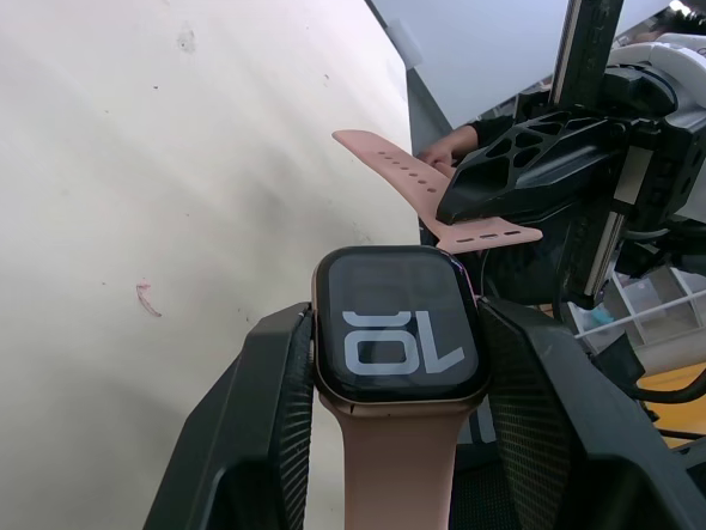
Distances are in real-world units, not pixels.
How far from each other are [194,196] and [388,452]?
112 mm

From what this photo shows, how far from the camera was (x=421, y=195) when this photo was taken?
13.0 centimetres

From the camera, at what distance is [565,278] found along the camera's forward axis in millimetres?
180

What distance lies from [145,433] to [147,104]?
0.11 metres

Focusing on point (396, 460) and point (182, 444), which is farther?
point (396, 460)

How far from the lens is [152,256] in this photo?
0.449ft

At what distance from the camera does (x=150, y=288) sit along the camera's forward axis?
0.13m

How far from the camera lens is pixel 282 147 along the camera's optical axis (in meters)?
0.22

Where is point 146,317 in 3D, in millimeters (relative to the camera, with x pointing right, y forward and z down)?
(-56, 127, 14)

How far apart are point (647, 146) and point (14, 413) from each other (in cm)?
17.3

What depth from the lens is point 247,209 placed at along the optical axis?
0.18m

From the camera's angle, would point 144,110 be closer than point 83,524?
No

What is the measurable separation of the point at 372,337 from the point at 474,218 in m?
0.05

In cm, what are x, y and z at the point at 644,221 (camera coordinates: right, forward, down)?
(8.7, 13.8, -1.3)

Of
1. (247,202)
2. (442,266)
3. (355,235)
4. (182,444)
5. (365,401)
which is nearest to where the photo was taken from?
(182,444)

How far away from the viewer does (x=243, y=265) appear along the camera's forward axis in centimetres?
16.7

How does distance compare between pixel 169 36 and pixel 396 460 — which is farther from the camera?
pixel 169 36

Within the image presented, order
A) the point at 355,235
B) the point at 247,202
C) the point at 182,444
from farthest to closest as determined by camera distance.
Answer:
the point at 355,235
the point at 247,202
the point at 182,444

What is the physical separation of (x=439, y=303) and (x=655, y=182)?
87 millimetres

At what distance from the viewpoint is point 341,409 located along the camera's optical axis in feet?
0.28

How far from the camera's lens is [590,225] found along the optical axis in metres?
0.16

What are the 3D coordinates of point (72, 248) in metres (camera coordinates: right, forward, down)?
(-0.071, 0.118, -0.004)

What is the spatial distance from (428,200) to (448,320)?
0.04 metres
